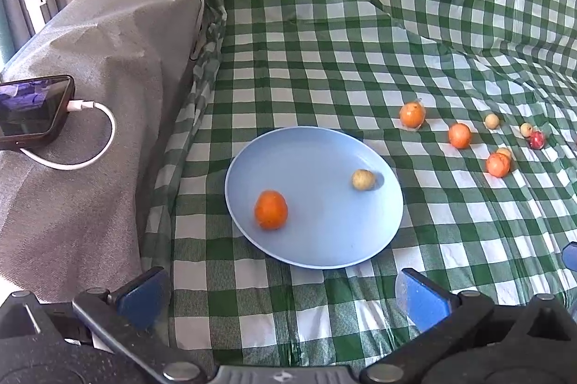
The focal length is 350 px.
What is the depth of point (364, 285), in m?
0.324
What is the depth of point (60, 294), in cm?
19.2
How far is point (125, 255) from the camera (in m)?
0.242
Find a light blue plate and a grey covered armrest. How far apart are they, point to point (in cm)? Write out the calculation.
Light blue plate: at (323, 243), depth ≈ 34.8 cm
Grey covered armrest: at (77, 155), depth ≈ 22.7 cm
Offset in the image plane ≈ 21.2 cm
Depth offset = 34.8 - 22.7 = 12.1 cm
Straight-line distance = √(offset in the image plane² + depth offset²) = √(21.2² + 12.1²) = 24.4 cm
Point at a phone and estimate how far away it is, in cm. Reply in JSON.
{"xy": [2, 114], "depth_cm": 20.5}
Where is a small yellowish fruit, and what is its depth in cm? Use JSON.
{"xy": [363, 179], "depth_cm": 38.4}
